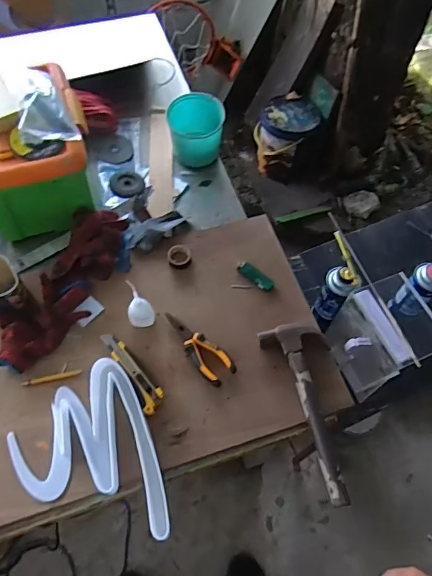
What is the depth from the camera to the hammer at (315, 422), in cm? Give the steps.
Opposite edges: (287, 324), (338, 506)
True span across the view ≈ 30.7 cm
Apparent span = √((338 - 287)² + (506 - 324)²) = 189 px
Focal length ≈ 450 px
Distance = focal length × true span / apparent span = 450 × 30.7 / 189 = 73.1 cm
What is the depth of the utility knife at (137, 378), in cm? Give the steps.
Opposite edges: (105, 334), (153, 415)
True span across the view ≈ 16.0 cm
Apparent span = √((153 - 105)² + (415 - 334)²) = 94 px
Distance = focal length × true span / apparent span = 450 × 16.0 / 94 = 76.6 cm
